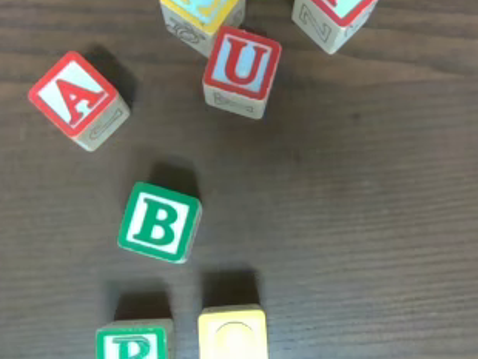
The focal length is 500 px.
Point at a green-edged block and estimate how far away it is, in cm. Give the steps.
Position in the image: (162, 216)
Edges: (125, 212), (194, 234)
Span in the image = √((194 - 125)² + (234 - 212)²) = 72 px
Actual span ≈ 3.2 cm
Depth = focal length × actual span / span in the image = 500 × 3.2 / 72 = 22.2 cm
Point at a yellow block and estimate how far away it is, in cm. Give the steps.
Position in the image: (230, 324)
Edges: (199, 345), (267, 341)
Span in the image = √((267 - 199)² + (345 - 341)²) = 68 px
Actual span ≈ 3.0 cm
Depth = focal length × actual span / span in the image = 500 × 3.0 / 68 = 22.1 cm
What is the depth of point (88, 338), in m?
0.245
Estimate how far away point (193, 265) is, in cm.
25.1
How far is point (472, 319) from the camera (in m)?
0.261
